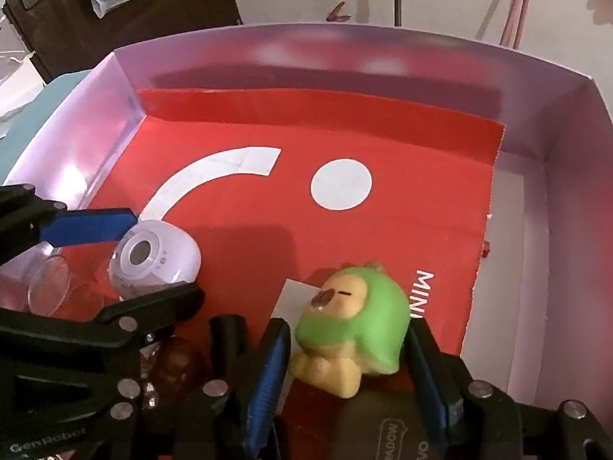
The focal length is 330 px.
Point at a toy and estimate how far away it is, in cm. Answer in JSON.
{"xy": [352, 327], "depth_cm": 9.8}
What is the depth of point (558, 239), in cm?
13.5
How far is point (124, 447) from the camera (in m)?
0.049
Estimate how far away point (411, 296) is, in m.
0.140
